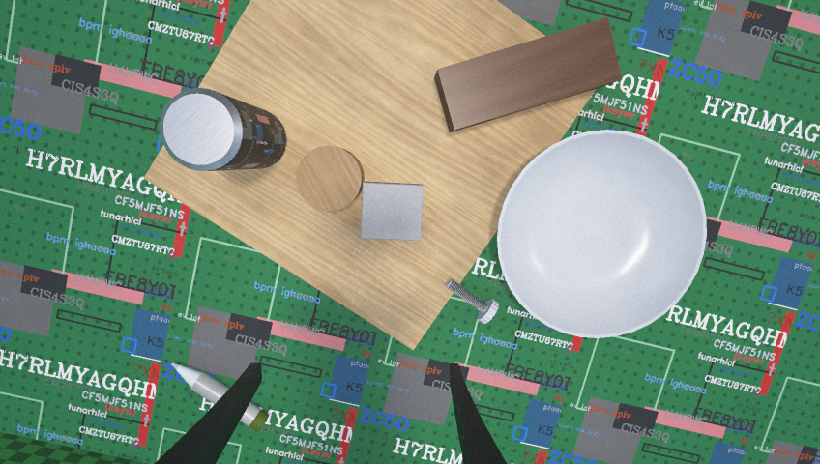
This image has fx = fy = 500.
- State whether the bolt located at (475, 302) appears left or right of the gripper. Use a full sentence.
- The bolt located at (475, 302) is positioned to the gripper's right.
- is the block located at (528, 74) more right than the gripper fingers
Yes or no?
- Yes
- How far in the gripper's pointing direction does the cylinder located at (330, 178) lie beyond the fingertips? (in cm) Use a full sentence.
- The approach depth from the fingertips to the cylinder located at (330, 178) is about 26.9 cm.
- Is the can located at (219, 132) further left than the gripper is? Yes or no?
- Yes
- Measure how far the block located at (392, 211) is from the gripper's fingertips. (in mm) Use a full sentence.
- The block located at (392, 211) lies roughly 275 mm from the fingertips.
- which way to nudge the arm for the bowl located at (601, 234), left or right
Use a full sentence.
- To center on the bowl located at (601, 234), the arm must translate right.
